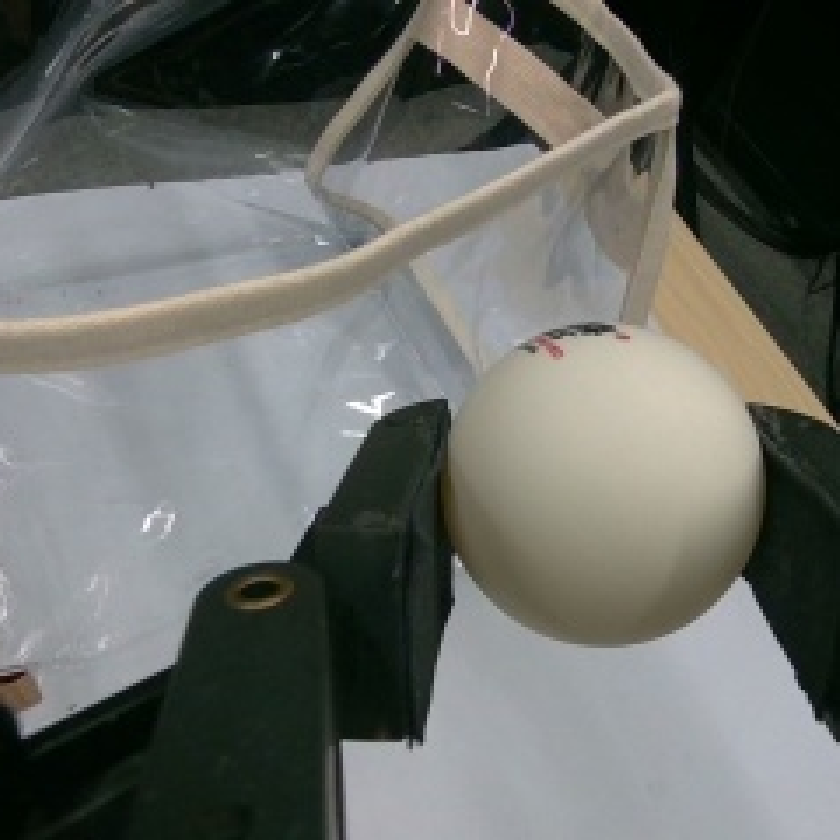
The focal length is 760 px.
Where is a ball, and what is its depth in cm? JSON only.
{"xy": [600, 484], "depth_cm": 8.1}
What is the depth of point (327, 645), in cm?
6.1
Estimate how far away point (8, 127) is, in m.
0.28
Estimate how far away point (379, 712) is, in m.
0.07
